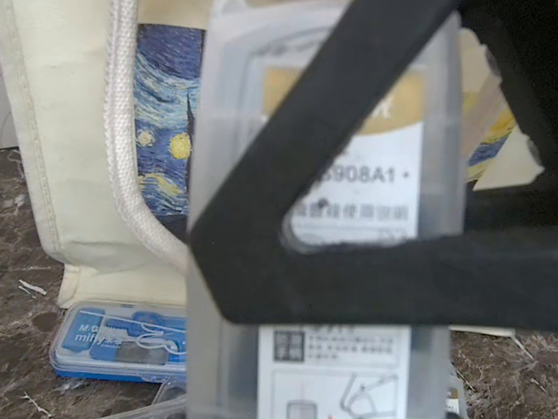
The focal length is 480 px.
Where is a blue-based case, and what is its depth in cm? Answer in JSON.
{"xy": [114, 340], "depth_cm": 32.2}
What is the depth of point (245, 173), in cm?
6.3
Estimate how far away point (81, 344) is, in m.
0.316
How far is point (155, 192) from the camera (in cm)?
29.9
